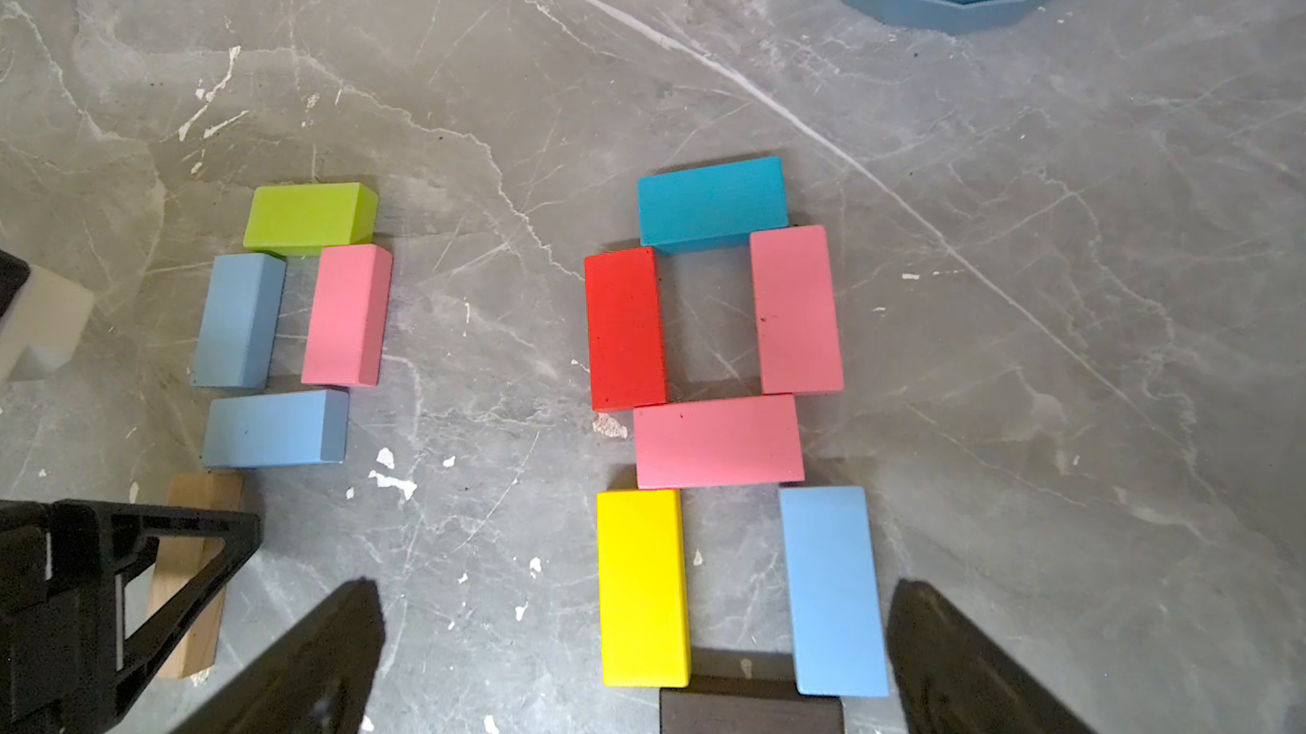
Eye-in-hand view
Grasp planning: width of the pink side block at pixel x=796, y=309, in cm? Edge to edge, the pink side block at pixel x=796, y=309 spans 3 centimetres.
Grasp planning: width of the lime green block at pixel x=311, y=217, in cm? Edge to edge, the lime green block at pixel x=311, y=217 spans 3 centimetres.
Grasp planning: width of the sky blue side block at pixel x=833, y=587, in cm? Edge to edge, the sky blue side block at pixel x=833, y=587 spans 3 centimetres.
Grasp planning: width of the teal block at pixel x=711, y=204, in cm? Edge to edge, the teal block at pixel x=711, y=204 spans 3 centimetres.
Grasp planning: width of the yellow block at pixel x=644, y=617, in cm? Edge to edge, the yellow block at pixel x=644, y=617 spans 3 centimetres.
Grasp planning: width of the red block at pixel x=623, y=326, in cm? Edge to edge, the red block at pixel x=623, y=326 spans 3 centimetres.
